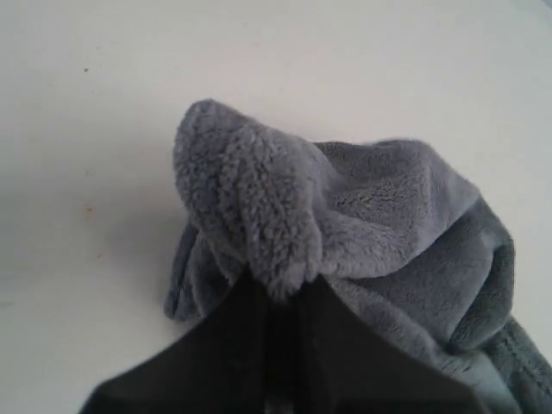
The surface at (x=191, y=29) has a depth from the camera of 46.5 cm.
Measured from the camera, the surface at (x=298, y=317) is 8.6 cm away.
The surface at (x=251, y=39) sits 46.7 cm from the camera.
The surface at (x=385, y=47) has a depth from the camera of 48.1 cm.
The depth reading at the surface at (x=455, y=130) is 41.4 cm.
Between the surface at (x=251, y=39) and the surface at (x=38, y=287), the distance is 32.0 cm.
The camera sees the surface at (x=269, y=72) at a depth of 43.8 cm.
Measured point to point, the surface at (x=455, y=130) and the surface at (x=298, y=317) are 37.9 cm apart.
